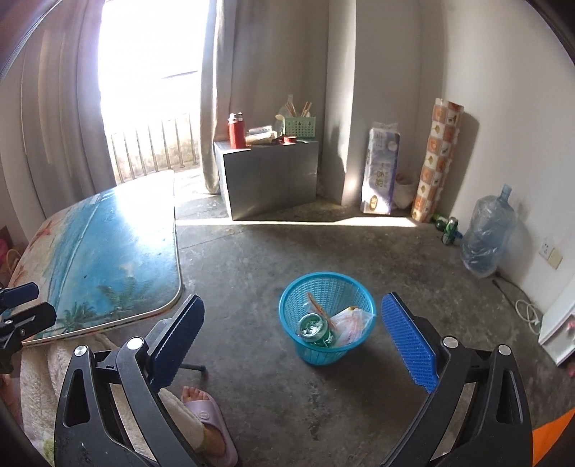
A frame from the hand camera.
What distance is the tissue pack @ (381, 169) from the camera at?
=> Maybe 115.5 cm.
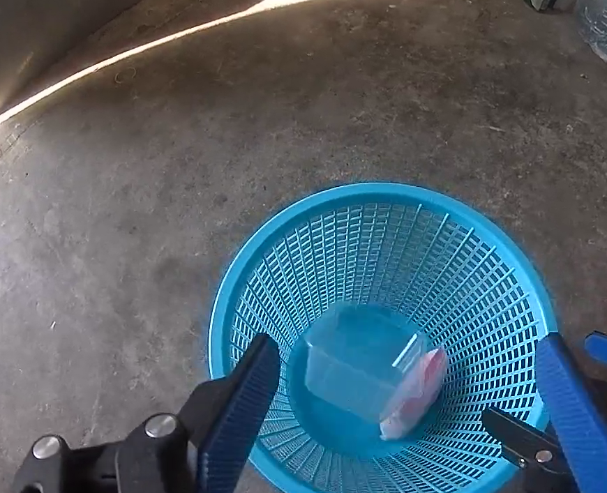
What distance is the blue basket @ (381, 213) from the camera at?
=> Maybe 33.9 cm.
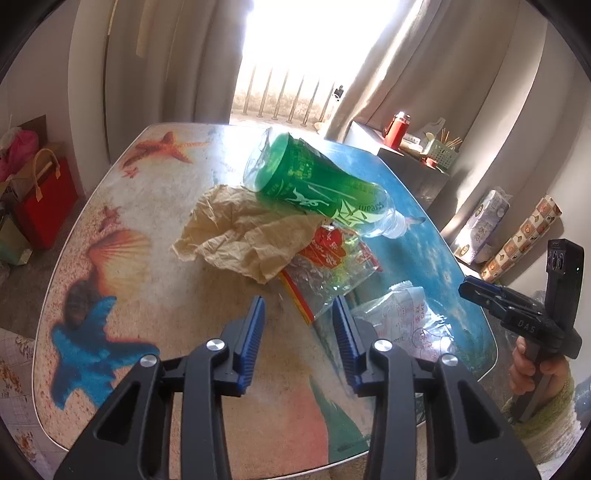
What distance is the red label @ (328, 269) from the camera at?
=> Maybe 22.9 cm.
